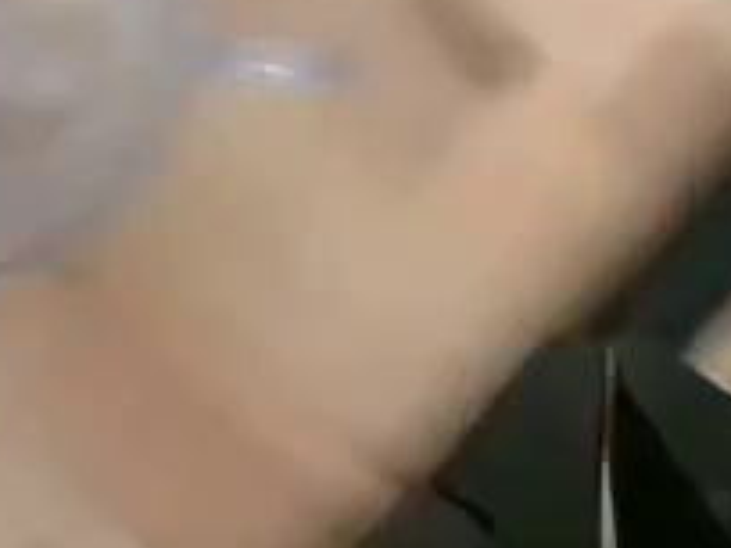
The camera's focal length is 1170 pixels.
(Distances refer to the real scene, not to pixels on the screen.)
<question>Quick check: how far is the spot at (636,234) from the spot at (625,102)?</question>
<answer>roughly 3.0 centimetres</answer>
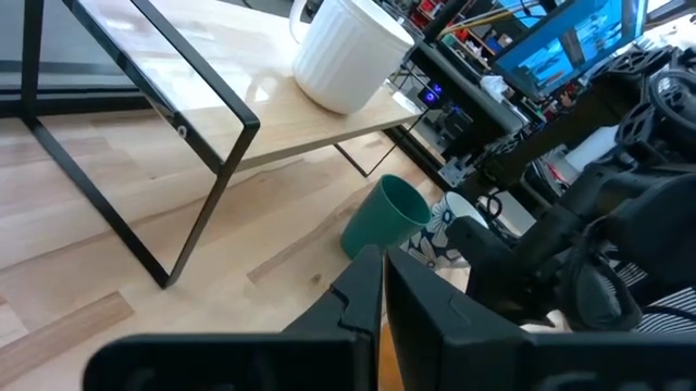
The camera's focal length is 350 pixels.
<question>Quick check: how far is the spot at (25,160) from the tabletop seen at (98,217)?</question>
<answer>roughly 6.8 centimetres</answer>
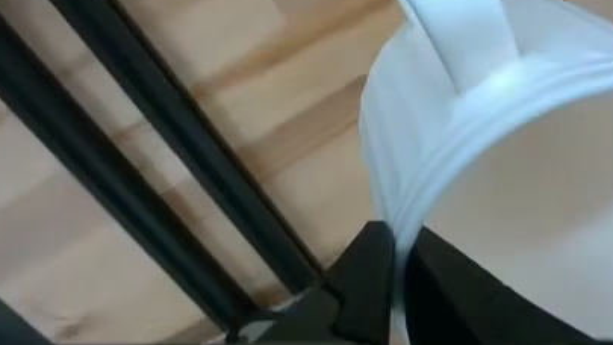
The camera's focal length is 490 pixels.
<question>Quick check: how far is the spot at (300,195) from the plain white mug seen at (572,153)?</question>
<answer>roughly 19.2 centimetres</answer>
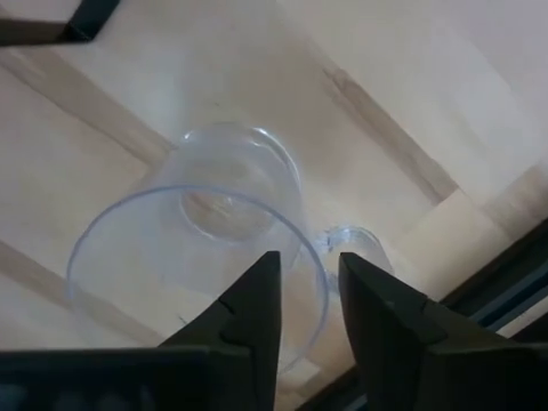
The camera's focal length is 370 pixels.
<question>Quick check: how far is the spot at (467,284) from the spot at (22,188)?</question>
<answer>roughly 23.6 centimetres</answer>
